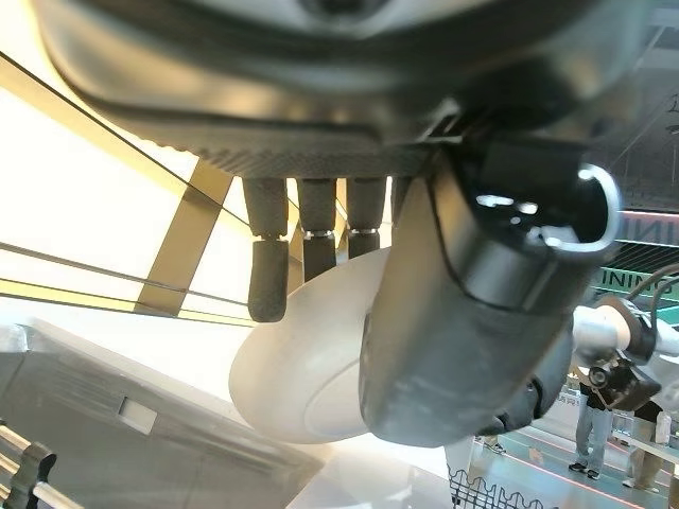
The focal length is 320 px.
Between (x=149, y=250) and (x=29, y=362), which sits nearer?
(x=29, y=362)

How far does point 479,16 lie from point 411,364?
0.239ft

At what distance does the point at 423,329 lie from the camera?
7.6 cm

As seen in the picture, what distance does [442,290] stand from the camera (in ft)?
0.217

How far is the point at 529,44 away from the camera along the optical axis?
1.66 inches

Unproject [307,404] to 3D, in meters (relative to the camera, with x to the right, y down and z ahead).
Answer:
(-0.020, 0.060, 0.144)

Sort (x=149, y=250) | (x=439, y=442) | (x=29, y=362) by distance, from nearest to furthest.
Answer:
1. (x=439, y=442)
2. (x=29, y=362)
3. (x=149, y=250)

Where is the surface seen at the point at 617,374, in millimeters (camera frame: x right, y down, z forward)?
(214, 85, 260)

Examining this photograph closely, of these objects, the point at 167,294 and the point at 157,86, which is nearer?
the point at 157,86

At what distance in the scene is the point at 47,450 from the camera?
21.7 centimetres

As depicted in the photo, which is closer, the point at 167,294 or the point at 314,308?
the point at 314,308

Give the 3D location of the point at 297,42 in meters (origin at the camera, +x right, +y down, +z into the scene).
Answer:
(-0.007, -0.030, 0.043)

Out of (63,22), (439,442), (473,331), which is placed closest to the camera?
(63,22)

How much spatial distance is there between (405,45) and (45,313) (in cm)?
54.9

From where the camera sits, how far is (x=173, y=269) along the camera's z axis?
80.9 cm

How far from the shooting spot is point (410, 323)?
0.260 ft

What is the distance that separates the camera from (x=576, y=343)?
26.4 cm

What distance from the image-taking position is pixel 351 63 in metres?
0.046

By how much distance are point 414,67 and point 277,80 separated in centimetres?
2.0

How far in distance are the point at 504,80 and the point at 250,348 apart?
0.424 ft

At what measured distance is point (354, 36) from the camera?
1.67 inches

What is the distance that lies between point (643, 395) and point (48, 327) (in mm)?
601
